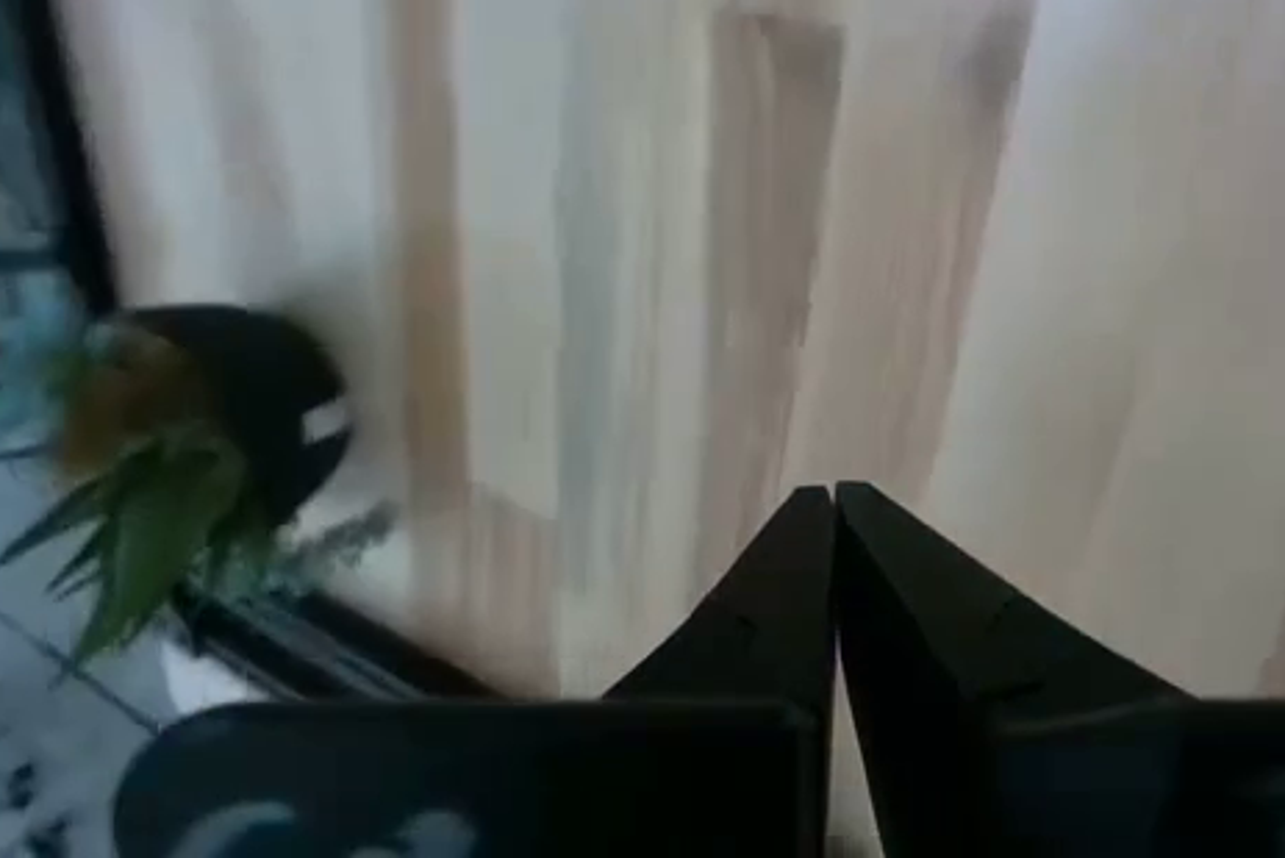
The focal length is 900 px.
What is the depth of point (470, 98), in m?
0.287
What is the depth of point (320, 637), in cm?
43.4
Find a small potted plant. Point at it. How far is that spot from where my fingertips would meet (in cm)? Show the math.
Where the fingertips would meet: at (827, 524), depth ≈ 11.0 cm
Small potted plant: at (170, 404), depth ≈ 30.1 cm
Forward = object depth - fingertip depth = 30.1 - 11.0 = 19.1 cm
Right of the fingertips ≈ -20.4 cm
Down from the fingertips ≈ -0.6 cm
Straight-line distance = √(forward² + right² + down²) = √(19.1² + (-20.4)² + (-0.6)²) = 28.0 cm
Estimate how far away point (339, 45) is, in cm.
30.7
